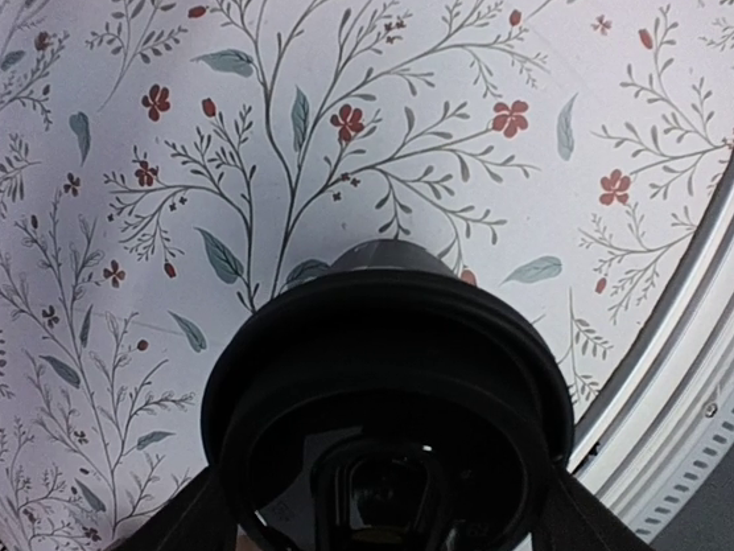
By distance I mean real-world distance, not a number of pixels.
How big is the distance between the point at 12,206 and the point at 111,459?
174 mm

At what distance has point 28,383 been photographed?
0.798ft

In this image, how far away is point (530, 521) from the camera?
0.086m

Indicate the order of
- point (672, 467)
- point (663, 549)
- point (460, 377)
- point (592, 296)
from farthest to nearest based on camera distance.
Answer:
point (663, 549), point (672, 467), point (592, 296), point (460, 377)

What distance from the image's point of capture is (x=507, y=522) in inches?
3.42

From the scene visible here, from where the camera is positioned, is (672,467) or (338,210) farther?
(672,467)

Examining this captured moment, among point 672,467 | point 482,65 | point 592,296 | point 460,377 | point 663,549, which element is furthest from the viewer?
point 663,549

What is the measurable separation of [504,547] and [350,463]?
1.71 inches

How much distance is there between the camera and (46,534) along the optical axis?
290 millimetres

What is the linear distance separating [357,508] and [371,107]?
0.527 feet

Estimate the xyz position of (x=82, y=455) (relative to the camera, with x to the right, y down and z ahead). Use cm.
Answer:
(-19.9, 12.6, 25.6)

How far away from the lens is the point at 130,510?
0.267 metres

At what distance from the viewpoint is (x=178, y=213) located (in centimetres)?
20.8

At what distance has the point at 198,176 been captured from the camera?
0.202 metres

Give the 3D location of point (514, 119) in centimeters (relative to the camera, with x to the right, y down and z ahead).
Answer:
(6.7, -7.1, 18.8)

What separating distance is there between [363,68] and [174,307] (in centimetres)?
15.1

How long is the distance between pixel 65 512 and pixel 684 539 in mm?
499

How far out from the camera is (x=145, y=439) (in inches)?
9.69

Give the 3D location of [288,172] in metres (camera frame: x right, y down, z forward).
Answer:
(-0.036, -0.047, 0.200)

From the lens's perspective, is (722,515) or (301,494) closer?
(301,494)

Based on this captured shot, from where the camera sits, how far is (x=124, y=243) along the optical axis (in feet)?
0.699

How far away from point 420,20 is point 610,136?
0.345 ft

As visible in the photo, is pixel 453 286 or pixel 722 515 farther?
pixel 722 515
